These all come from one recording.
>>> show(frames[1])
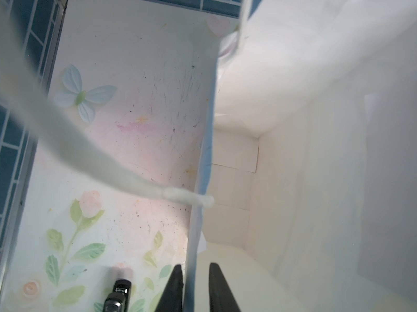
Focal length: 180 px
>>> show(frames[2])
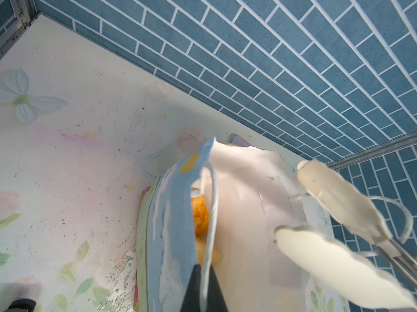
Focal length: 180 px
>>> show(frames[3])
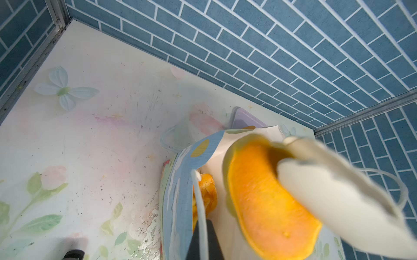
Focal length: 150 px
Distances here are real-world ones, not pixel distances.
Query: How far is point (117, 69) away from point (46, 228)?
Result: roughly 39.4cm
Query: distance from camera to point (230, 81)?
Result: About 59.7cm.
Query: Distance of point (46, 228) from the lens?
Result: Close to 27.2cm.
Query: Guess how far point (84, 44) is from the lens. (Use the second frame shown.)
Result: Roughly 47.0cm from the viewpoint.
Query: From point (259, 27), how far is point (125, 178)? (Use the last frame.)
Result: The distance is about 52.7cm.
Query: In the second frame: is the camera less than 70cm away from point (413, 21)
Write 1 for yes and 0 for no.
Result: 1
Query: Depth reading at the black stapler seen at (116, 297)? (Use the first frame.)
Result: The camera is 25.0cm from the black stapler seen at (116, 297).
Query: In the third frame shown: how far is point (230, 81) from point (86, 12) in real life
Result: I'd say 49.6cm.
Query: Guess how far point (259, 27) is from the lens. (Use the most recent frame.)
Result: It's 42.0cm away.
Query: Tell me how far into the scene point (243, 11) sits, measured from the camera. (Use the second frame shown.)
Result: That's 41.8cm.
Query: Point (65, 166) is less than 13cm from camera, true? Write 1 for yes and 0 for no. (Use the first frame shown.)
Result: 0
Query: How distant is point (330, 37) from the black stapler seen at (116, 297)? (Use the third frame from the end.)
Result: Close to 37.7cm.
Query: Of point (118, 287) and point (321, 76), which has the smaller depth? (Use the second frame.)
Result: It looks like point (118, 287) is nearer.
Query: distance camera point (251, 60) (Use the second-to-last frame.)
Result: The depth is 50.5cm.
